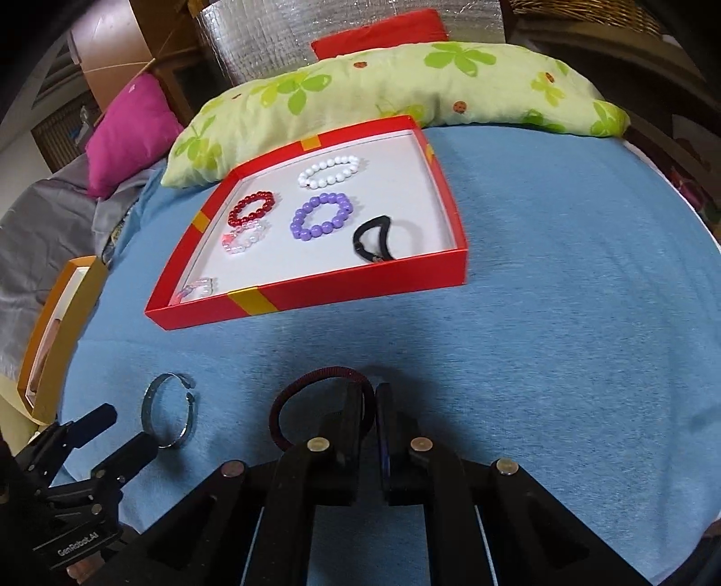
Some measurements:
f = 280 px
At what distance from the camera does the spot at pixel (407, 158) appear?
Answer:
approximately 25.7 cm
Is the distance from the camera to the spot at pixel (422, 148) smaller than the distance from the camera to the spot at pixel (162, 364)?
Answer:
nope
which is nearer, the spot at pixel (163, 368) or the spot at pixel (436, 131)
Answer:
the spot at pixel (163, 368)
